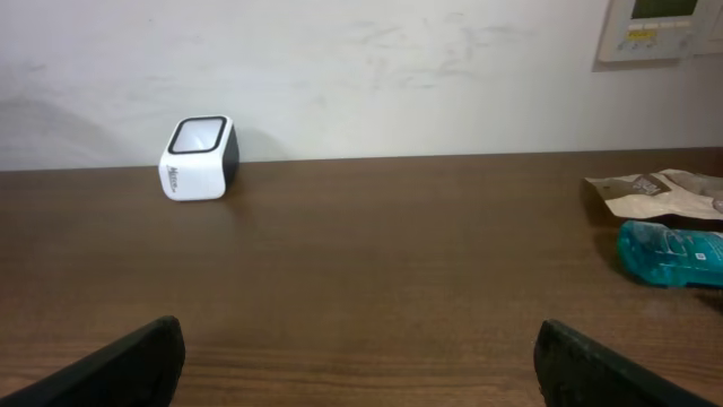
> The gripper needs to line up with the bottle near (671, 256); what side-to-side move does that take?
Roughly 27.4 cm to the right.
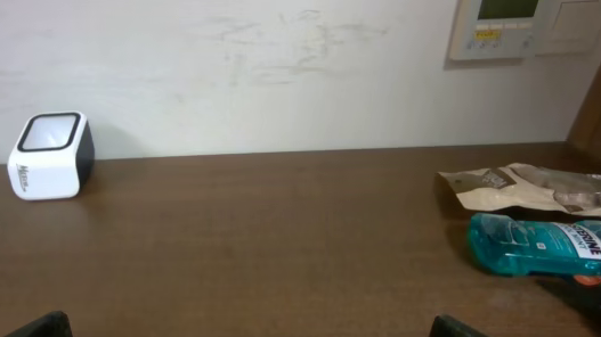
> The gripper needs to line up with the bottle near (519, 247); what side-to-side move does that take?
Roughly 24.6 cm to the right.
